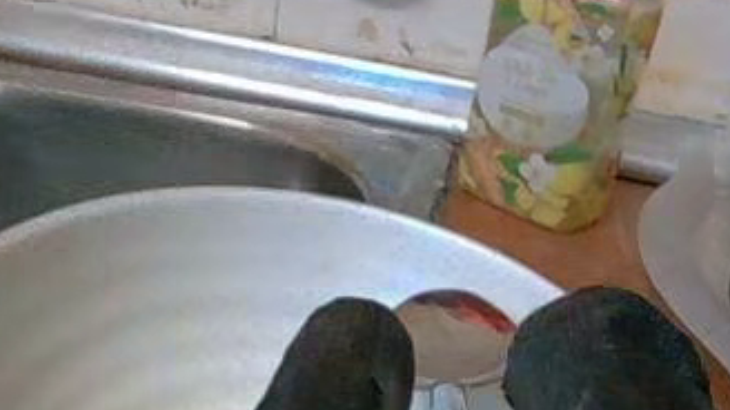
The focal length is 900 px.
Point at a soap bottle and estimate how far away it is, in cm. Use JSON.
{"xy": [575, 23], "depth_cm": 41.9}
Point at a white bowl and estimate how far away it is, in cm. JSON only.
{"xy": [61, 386], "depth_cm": 22.4}
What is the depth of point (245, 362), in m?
0.25
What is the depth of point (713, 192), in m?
0.47
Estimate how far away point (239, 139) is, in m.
0.52
